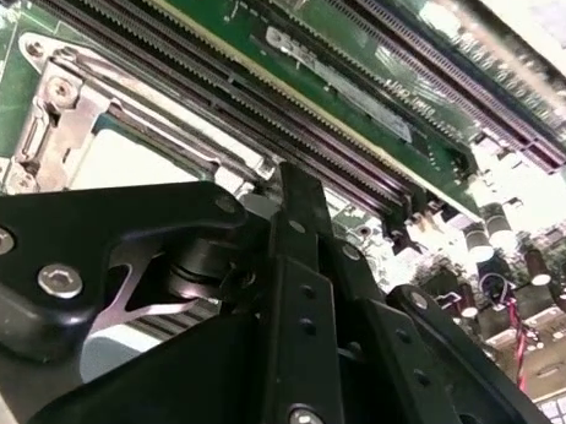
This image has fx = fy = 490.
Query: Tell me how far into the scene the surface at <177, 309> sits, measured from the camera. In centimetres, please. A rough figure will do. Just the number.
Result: 11
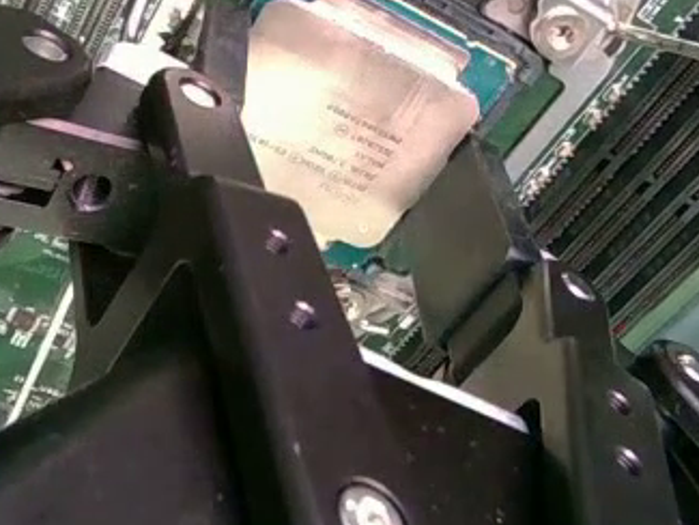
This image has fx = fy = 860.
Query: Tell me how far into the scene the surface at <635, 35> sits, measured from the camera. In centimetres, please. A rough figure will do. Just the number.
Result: 14
